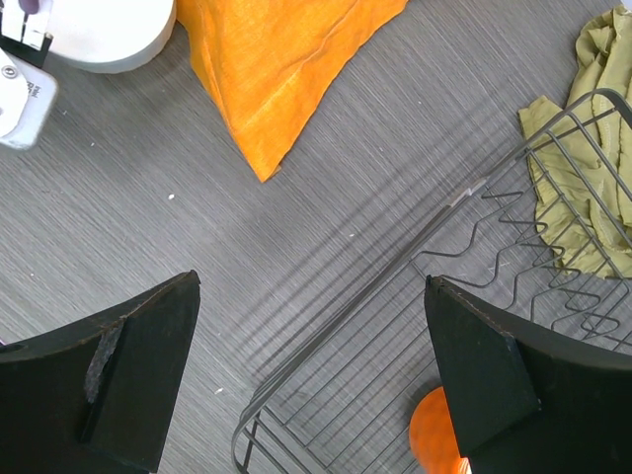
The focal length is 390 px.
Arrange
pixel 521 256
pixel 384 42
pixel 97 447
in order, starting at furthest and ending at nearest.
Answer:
pixel 521 256 → pixel 384 42 → pixel 97 447

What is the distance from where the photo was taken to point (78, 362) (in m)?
0.075

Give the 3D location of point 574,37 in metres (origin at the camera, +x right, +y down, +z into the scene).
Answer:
(0.282, -0.220, 0.421)

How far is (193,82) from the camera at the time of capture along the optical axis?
1.157 feet

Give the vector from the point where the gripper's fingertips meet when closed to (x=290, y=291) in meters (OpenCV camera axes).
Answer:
(-0.023, 0.035, 0.223)

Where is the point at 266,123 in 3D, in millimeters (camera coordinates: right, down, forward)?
(-43, -93, 320)

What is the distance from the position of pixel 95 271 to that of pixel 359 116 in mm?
285

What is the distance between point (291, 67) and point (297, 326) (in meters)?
0.232

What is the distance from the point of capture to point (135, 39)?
0.283 meters

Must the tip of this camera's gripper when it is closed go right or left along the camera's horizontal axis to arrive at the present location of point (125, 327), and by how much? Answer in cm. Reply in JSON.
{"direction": "left", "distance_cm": 4.4}

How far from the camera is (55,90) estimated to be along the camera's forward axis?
0.616 ft

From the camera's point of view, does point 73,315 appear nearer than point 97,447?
No

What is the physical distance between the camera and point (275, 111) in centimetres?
31.9

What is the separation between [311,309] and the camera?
0.377 m

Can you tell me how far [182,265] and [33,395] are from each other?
301mm

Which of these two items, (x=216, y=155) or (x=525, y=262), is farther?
(x=525, y=262)

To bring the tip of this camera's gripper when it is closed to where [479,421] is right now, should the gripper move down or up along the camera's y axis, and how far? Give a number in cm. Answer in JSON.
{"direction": "down", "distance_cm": 2.9}

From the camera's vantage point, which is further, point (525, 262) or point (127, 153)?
point (525, 262)

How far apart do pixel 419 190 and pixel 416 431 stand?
9.11 inches

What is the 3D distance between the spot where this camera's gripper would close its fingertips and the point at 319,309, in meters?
0.235

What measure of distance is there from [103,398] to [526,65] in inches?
18.86

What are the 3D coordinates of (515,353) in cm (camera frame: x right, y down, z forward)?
(4.2, 2.4, 8.1)

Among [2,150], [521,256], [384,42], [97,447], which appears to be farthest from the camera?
[521,256]

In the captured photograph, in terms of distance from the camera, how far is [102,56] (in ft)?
0.916

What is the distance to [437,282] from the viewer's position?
0.136 m

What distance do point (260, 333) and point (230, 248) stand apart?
0.086 metres

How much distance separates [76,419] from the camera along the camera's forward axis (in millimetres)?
75
